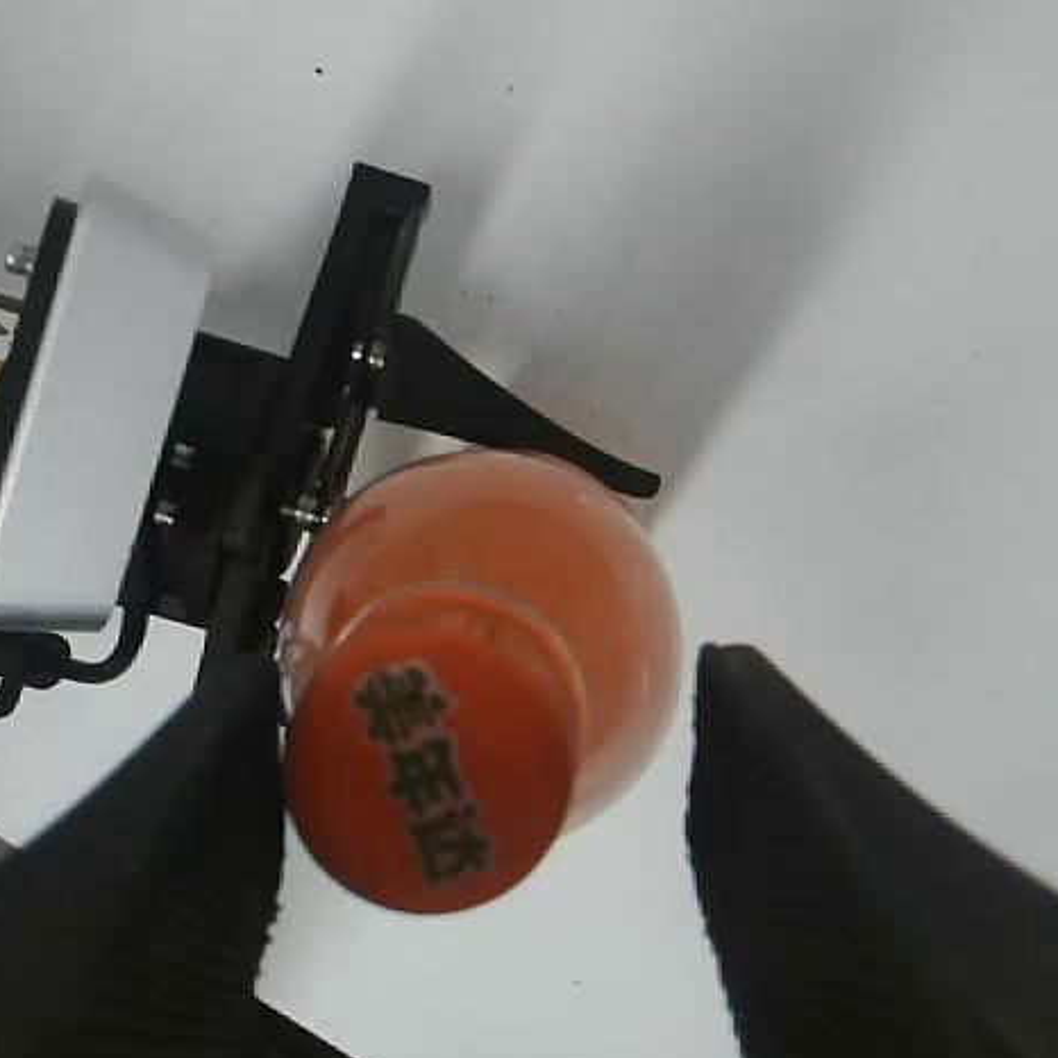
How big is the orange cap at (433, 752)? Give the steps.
Real size ≈ 3.1 cm
Opposite edges: (395, 906), (472, 597)
Size in pixels = √((472 − 395)² + (906 − 597)²) = 318 px
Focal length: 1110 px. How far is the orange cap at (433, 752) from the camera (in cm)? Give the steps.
Depth = focal length × real size ÷ size in pixels = 1110 × 3.1 ÷ 318 = 10.8 cm
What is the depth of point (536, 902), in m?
0.35
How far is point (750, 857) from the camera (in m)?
0.10
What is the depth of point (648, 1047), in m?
0.36
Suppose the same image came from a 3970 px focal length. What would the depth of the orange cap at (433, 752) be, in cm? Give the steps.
Depth = focal length × real size ÷ size in pixels = 3970 × 3.1 ÷ 318 = 38.7 cm
